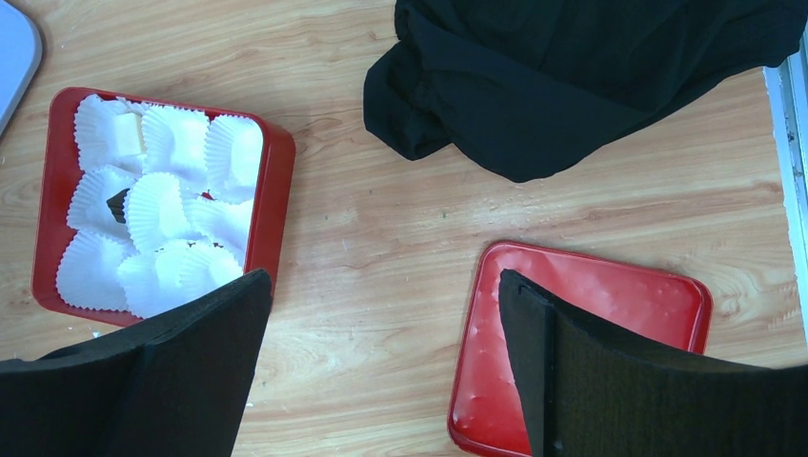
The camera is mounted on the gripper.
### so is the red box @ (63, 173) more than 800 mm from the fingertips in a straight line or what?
nope

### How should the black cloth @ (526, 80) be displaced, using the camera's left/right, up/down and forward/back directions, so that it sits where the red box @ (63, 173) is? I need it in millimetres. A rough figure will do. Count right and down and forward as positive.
-367, 51, 76

